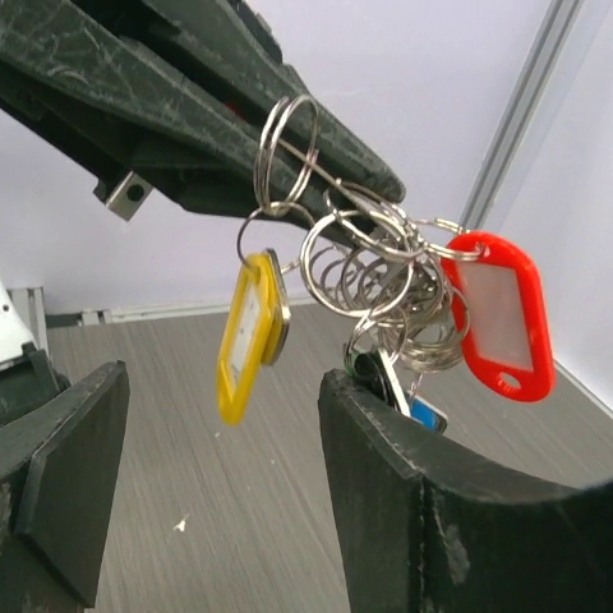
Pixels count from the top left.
If this photo were printed on clear film and viewed from the back, would the yellow tag at (256, 332) be on the left or right of the red tag at (507, 339)?
A) left
B) right
Answer:
B
If a line-scan sensor read this frame column by column starting from the right edge, which would it capture first, the yellow tag at (256, 332) or the red tag at (507, 339)?
A) the yellow tag
B) the red tag
Answer:
B
